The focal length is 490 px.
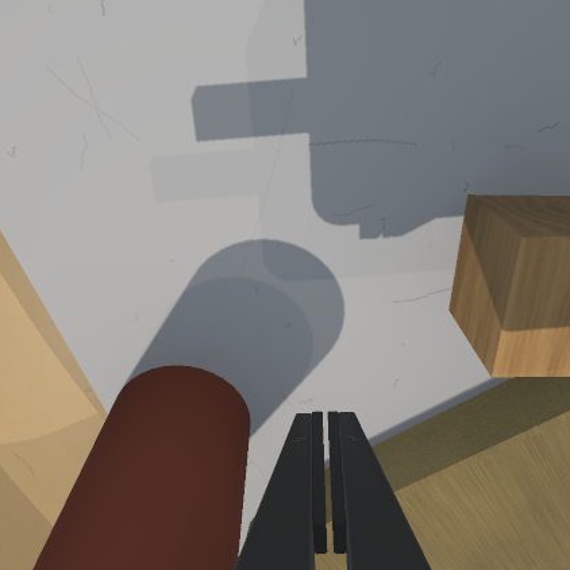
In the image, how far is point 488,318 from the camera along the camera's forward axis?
0.106m

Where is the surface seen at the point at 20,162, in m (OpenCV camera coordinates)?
(-0.060, -0.028, 0.116)

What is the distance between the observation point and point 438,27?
103mm

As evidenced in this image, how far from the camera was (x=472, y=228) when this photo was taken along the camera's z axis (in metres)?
0.115

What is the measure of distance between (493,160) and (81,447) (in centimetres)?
14.2

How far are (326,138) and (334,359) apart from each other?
0.061 metres

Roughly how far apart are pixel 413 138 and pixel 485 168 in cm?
1.9

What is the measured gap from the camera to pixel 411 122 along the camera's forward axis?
0.112 metres

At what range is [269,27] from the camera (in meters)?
0.104

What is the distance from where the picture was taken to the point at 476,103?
110mm

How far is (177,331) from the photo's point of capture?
13.5 cm

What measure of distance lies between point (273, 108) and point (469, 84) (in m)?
0.044

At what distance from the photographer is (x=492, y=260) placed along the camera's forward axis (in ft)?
0.340

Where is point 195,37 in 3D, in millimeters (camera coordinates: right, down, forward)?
(-19, -52, 105)
